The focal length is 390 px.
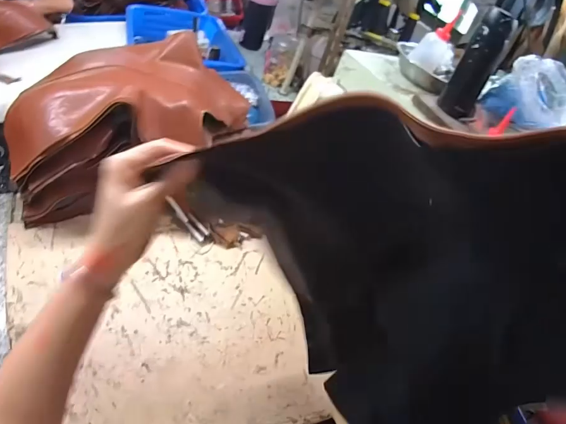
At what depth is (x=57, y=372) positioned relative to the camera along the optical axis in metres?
0.26

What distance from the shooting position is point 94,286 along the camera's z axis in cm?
28.6

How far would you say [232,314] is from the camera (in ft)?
1.83

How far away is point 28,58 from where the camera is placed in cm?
77.1

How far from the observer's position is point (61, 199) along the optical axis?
54.3 cm

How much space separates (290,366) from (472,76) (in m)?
0.54

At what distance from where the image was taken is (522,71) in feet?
1.78

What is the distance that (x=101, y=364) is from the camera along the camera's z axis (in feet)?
1.45

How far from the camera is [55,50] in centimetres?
82.5

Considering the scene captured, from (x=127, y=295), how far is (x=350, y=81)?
1.930 ft

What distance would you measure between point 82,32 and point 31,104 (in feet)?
1.84

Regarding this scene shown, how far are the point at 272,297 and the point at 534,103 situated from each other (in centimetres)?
54.9

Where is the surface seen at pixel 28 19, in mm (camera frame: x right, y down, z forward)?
(-634, -500, 744)

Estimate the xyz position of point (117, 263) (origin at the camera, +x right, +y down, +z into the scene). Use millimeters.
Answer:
(-134, 42, 295)

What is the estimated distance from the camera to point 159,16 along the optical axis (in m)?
1.19

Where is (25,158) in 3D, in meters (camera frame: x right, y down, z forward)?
(-0.389, -0.085, 0.495)
